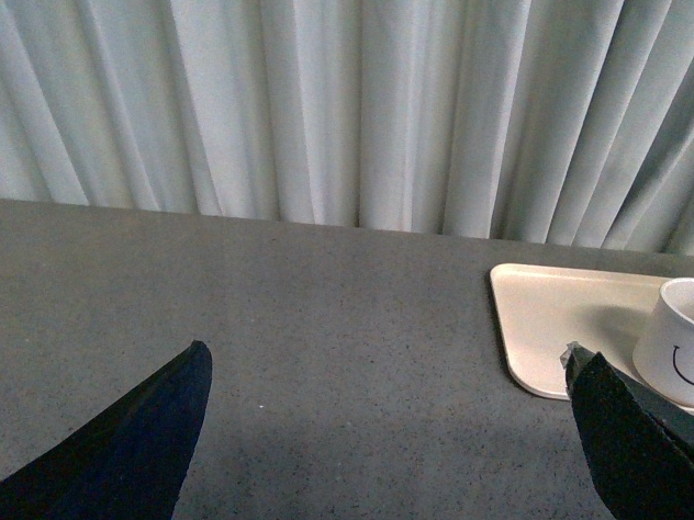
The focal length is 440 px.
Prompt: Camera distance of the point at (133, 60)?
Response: Roughly 61.9 centimeters

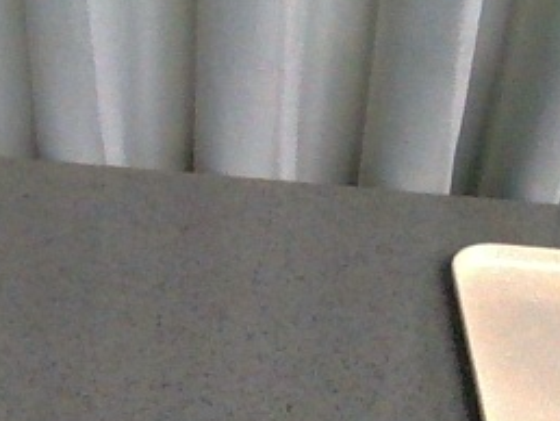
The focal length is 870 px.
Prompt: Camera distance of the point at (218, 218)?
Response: Roughly 65.8 centimeters

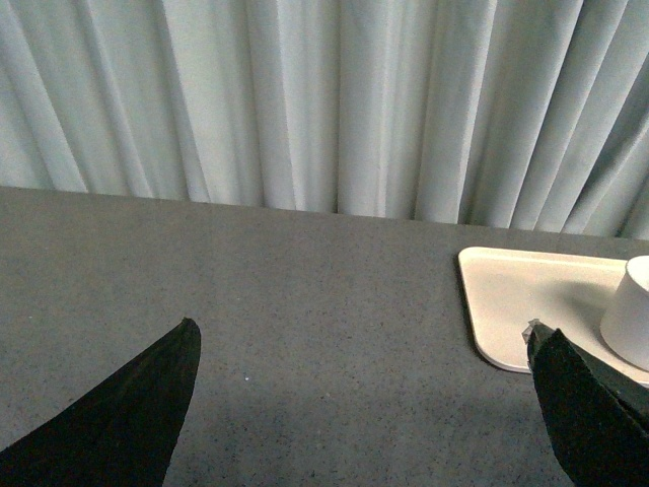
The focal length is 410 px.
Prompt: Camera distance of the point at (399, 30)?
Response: Roughly 54.4 centimeters

